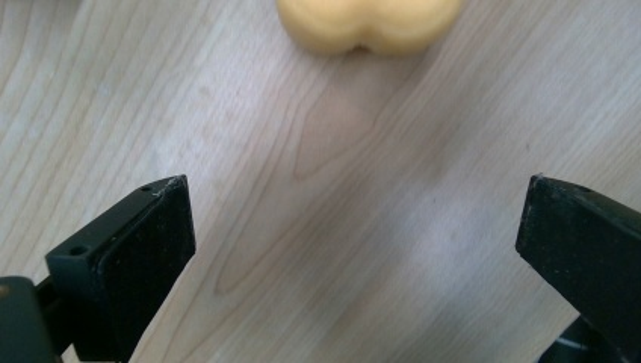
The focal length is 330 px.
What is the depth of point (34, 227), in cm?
13.0
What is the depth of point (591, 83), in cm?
11.8
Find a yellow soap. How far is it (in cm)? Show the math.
Position in the image: (392, 26)
Edge pixels: (284, 27), (449, 27)
Size in the image = 449 - 284 = 165 px
True size ≈ 4.8 cm
Depth = focal length · true size / size in the image = 330 · 4.8 / 165 = 9.6 cm
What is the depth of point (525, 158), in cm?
12.3
